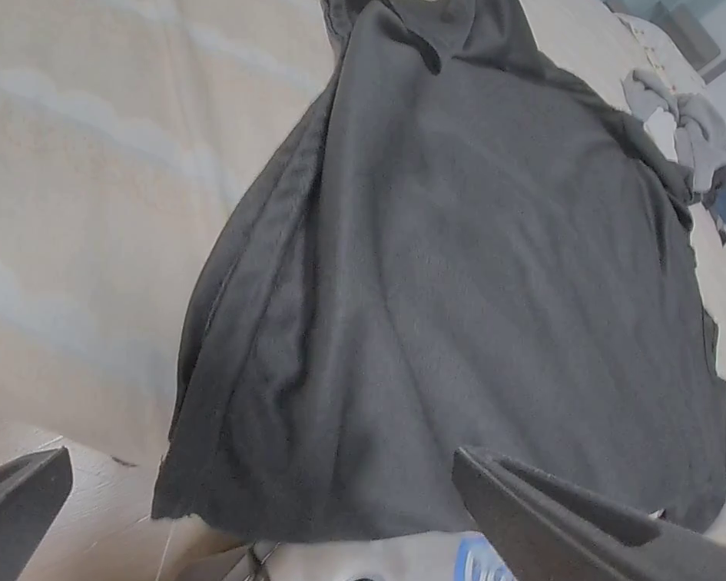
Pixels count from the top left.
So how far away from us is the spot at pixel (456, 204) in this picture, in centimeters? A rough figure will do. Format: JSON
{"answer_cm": 22}
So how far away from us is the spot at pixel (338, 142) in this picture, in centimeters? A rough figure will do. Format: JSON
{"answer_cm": 17}
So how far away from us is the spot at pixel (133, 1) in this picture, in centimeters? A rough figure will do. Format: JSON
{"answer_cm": 14}
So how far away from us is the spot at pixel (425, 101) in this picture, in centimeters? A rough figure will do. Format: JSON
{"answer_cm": 23}
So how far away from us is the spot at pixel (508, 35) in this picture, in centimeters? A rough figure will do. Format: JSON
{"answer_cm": 29}
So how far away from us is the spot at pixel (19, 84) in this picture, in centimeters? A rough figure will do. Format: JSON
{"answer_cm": 10}
